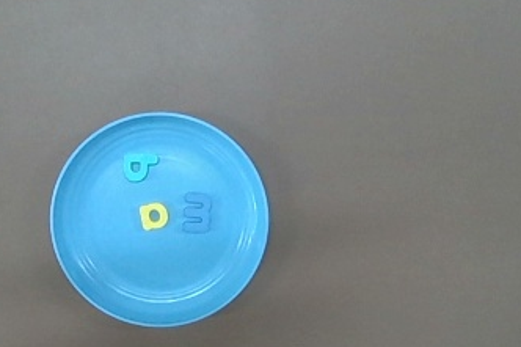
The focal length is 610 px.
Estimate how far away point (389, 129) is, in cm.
56.4
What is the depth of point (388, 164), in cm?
57.0
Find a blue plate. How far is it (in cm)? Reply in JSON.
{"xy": [159, 212], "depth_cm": 56.6}
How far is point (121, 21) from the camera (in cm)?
53.9
